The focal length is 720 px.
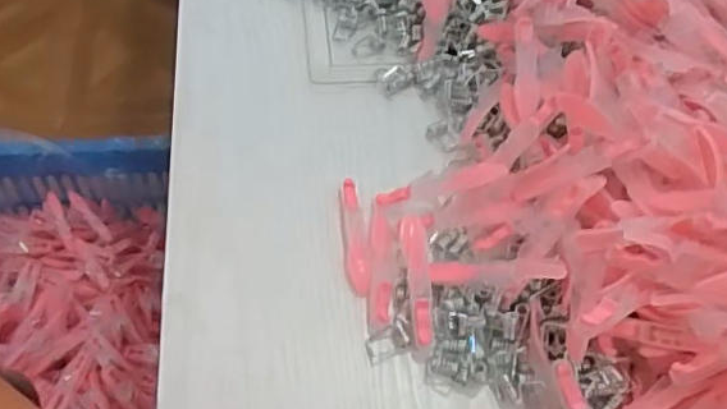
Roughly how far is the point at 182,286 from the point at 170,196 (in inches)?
2.48

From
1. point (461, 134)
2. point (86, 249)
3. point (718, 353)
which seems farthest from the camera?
point (86, 249)

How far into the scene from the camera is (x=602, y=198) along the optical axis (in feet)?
1.328

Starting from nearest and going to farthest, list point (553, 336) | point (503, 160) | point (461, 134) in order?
point (553, 336) → point (503, 160) → point (461, 134)

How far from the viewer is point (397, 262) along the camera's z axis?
41.2 centimetres

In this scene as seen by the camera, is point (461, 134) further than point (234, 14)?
No

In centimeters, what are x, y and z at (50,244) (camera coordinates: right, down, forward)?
(-41.0, 5.3, 94.3)

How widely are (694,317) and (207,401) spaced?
0.236 meters

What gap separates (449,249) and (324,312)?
0.084 metres

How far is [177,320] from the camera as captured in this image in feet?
1.276

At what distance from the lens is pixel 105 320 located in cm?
85.6

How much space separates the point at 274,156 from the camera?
461 mm

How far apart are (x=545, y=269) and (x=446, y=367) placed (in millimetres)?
73

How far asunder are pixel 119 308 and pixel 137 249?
9.4cm

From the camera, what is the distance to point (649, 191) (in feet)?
1.312

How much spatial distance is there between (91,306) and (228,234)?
0.534 meters

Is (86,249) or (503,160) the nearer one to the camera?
(503,160)

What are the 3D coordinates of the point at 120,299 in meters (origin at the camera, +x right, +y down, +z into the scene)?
(-0.300, 0.118, 0.886)

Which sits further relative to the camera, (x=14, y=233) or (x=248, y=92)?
(x=14, y=233)

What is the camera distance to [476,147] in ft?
1.551

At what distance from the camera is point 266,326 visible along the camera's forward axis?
15.41 inches

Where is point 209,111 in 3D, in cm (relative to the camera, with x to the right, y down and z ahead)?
(-10.1, -6.1, 47.9)

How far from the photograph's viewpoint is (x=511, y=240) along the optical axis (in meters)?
0.413
